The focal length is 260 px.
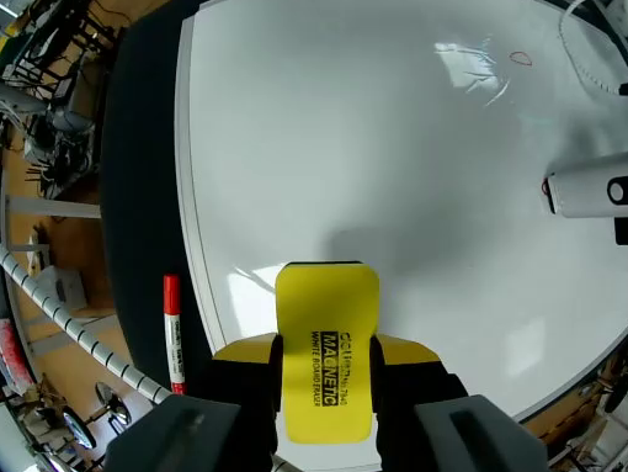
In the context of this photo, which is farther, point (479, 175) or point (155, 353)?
point (155, 353)

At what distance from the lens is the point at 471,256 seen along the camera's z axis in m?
0.187

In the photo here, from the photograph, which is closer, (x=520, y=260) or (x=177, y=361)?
(x=520, y=260)

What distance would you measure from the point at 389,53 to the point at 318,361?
0.248 metres

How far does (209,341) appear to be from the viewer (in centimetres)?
21.1

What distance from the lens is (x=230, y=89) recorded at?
0.670 feet

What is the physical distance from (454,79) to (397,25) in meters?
0.082

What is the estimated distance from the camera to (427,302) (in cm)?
19.1

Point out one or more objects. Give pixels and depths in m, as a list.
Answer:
- eraser (328,350): 0.107 m

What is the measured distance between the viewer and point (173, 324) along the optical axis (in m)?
0.210

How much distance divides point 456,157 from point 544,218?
117mm

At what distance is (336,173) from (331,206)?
26mm

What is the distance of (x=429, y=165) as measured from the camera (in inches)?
7.45

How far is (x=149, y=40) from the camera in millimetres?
220

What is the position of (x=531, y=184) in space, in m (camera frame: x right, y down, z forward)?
(0.205, -0.047, 0.178)

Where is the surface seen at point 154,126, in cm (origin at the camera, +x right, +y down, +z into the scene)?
(-16.9, -11.2, 21.7)

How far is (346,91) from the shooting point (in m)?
0.194
